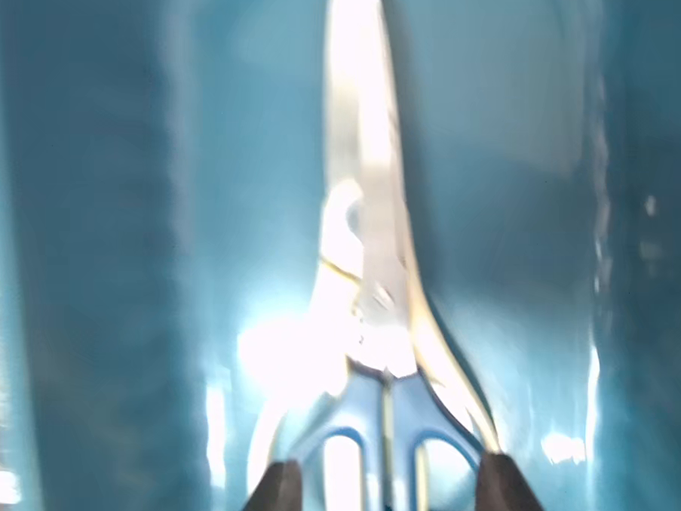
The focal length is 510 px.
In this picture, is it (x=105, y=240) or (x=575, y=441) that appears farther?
(x=575, y=441)

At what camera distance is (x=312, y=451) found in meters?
0.179

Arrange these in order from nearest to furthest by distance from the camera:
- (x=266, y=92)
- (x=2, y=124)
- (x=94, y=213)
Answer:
(x=2, y=124)
(x=94, y=213)
(x=266, y=92)

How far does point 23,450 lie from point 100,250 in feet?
0.152

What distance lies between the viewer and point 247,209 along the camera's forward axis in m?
0.174

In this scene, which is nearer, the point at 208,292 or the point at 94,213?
the point at 94,213

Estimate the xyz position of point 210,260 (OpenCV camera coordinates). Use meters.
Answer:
(-0.044, 0.001, 0.179)

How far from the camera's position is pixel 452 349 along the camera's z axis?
0.563 feet

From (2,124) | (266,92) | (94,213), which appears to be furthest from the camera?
(266,92)

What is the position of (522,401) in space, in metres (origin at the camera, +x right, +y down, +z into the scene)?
(0.061, 0.045, 0.171)

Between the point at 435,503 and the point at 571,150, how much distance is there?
0.393 ft

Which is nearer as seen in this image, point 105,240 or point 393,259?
point 105,240

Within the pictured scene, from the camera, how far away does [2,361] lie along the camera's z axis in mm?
121

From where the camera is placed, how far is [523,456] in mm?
174

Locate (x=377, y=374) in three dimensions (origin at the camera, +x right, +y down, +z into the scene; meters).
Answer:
(0.013, 0.036, 0.175)

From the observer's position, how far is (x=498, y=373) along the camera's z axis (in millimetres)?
171

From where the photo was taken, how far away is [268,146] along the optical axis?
0.169 metres

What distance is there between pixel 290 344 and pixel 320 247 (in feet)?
0.110

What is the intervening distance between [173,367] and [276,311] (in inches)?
1.45

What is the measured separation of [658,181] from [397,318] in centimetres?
8.7

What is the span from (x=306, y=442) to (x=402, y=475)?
33 millimetres

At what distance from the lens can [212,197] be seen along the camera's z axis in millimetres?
175

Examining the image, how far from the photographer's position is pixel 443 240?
166 mm
